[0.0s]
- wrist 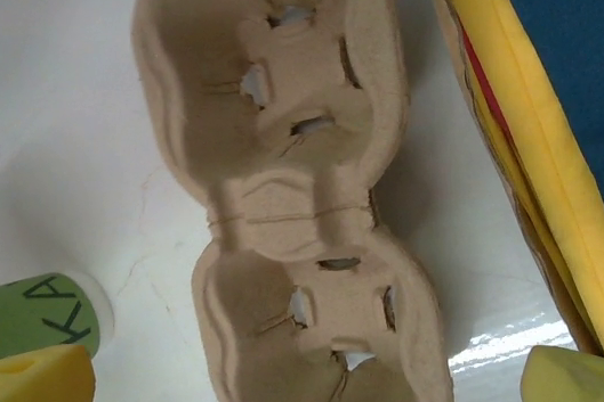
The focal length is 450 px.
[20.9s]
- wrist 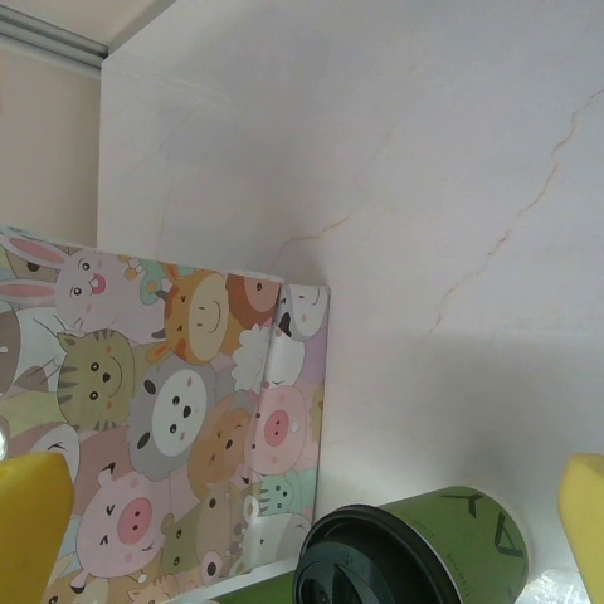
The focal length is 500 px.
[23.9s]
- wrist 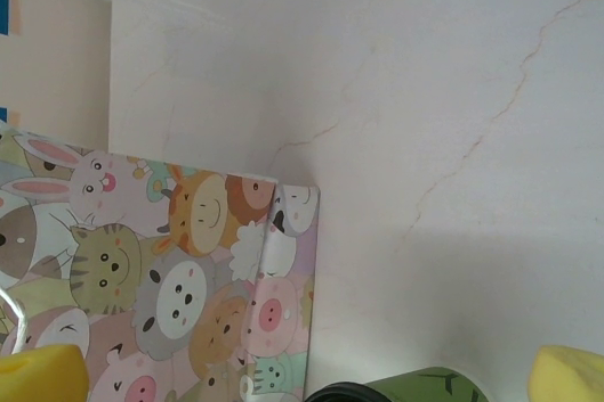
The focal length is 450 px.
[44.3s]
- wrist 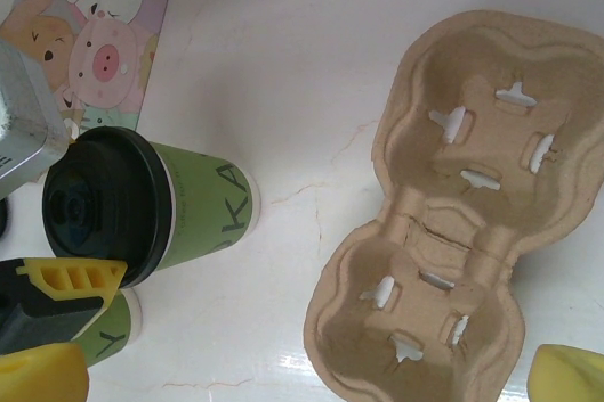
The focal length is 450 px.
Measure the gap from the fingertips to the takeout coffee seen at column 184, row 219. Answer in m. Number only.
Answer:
0.165
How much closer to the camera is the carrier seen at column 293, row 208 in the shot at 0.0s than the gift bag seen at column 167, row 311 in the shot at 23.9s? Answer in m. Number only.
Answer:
0.118
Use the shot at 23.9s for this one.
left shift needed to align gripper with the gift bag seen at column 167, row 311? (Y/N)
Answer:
Y
